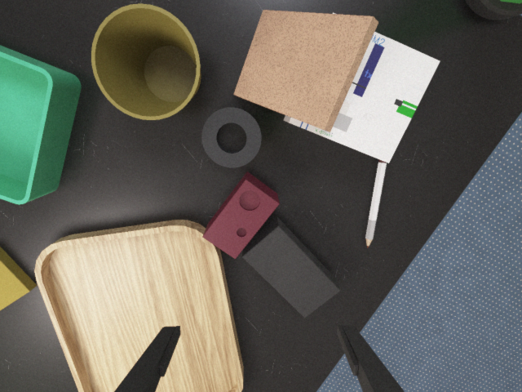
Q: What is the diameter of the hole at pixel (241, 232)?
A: roughly 1.1 cm
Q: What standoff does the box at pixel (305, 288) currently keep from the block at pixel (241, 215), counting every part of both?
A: roughly 0.7 cm
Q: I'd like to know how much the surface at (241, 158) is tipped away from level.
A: roughly 0°
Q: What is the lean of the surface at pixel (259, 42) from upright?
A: roughly 41°
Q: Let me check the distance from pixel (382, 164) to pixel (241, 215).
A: roughly 16.9 cm
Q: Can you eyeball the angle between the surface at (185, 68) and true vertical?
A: roughly 90°
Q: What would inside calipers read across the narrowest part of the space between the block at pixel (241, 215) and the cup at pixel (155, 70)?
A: roughly 9.1 cm
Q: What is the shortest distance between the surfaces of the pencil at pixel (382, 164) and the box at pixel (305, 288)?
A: roughly 5.5 cm
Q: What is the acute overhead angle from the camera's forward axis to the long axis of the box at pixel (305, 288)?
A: roughly 40°
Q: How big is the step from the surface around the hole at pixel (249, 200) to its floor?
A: roughly 0.4 cm
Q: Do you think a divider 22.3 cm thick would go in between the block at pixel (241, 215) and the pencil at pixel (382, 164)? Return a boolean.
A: false
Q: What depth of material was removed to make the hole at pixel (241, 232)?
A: roughly 0.4 cm
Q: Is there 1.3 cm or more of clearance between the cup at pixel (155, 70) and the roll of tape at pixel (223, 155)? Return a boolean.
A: true
